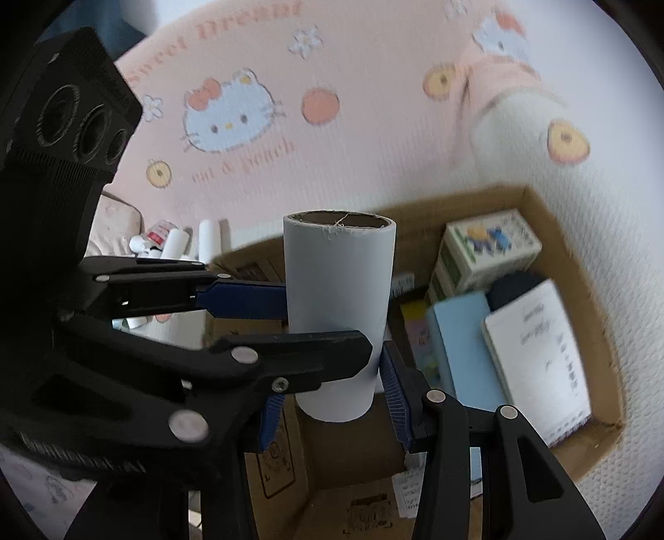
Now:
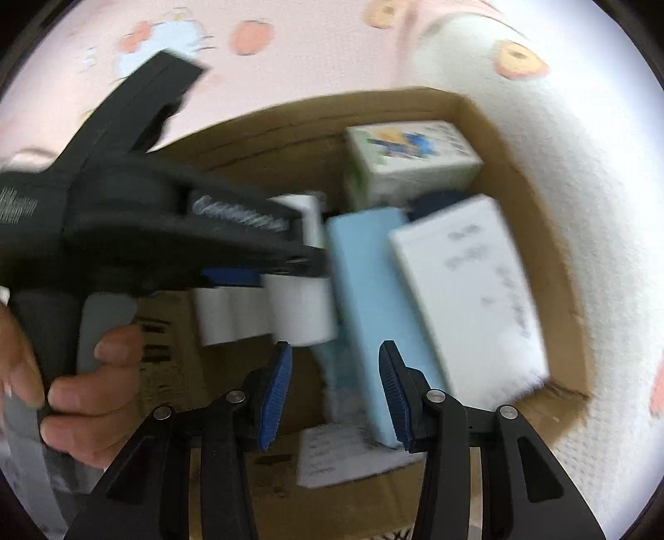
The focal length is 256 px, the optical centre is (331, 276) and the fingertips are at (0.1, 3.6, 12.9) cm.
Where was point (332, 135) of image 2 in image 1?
[429, 228]
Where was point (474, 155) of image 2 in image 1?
[536, 241]
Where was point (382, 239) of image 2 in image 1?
[472, 323]
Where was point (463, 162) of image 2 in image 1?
[529, 249]
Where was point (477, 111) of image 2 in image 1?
[538, 200]
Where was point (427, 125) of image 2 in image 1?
[502, 218]
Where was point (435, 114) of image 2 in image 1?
[506, 206]
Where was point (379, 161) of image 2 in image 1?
[471, 258]
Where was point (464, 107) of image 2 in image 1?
[528, 197]
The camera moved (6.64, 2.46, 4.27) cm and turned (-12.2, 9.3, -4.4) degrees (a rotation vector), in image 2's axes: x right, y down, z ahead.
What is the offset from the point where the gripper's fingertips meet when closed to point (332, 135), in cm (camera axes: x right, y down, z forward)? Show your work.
Same point in image 1: (429, 228)
Lens distortion: too large to triangulate
Estimated depth ~ 16.1 cm
Right of the camera ~ 0.0 cm
Down from the camera ~ -10.0 cm
From the fingertips = (right, down, depth) - fingertips = (0.0, -10.0, 16.1) - (0.1, 3.6, 12.9) = (-0.1, -13.6, 3.2) cm
Between the fingers? no
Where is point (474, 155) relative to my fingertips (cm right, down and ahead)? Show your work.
Same point in image 1: (536, 241)
Lens distortion: too large to triangulate
Estimated depth ~ 14.7 cm
Right of the camera ~ 10.2 cm
Down from the camera ~ -8.6 cm
From the fingertips = (right, down, depth) - fingertips = (10.2, -8.6, 14.7) - (0.1, 3.6, 12.9) = (10.1, -12.2, 1.8) cm
Between the fingers? no
